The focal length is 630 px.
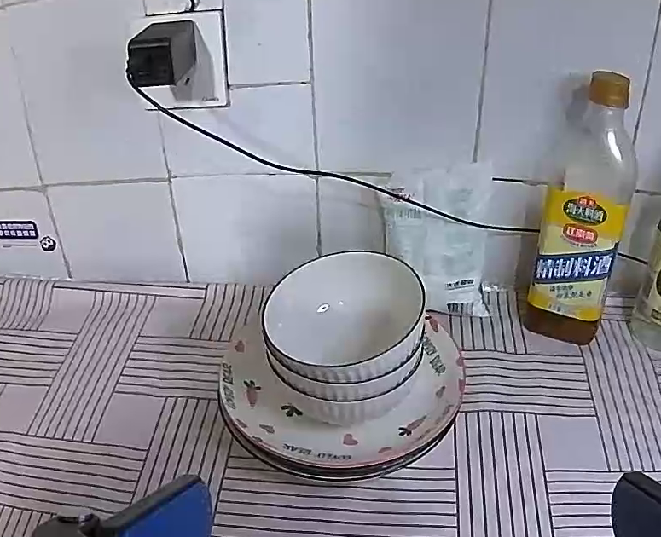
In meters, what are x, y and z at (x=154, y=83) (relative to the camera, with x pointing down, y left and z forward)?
(-0.151, 0.143, 0.485)

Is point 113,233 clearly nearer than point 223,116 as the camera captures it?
No

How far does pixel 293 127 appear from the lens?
22.71 inches

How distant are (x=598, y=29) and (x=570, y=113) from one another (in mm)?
85

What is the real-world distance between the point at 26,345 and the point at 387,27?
18.53 inches

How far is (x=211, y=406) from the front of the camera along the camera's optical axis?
53.7 cm

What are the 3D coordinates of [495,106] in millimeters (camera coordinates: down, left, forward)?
(-148, -145, 543)

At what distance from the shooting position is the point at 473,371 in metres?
0.556

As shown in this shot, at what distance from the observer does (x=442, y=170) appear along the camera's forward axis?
1.859 feet

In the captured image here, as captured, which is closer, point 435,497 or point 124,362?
point 435,497

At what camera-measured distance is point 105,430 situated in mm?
519

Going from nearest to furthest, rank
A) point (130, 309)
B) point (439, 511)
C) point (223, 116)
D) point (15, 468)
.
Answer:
point (439, 511) < point (15, 468) < point (223, 116) < point (130, 309)

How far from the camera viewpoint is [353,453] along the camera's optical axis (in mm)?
458

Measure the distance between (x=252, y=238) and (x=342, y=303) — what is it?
196 mm

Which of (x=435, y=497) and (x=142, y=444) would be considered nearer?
(x=435, y=497)

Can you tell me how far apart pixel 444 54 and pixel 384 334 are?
0.812 feet

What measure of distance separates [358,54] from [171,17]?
0.560 feet

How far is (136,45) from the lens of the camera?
46.6cm

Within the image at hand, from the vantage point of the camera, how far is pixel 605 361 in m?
0.557

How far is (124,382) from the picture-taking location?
56.5 cm

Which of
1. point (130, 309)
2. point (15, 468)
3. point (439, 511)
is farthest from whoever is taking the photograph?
point (130, 309)

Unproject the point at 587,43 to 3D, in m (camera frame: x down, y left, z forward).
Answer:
(-0.202, -0.216, 0.495)

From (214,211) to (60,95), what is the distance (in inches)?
7.89
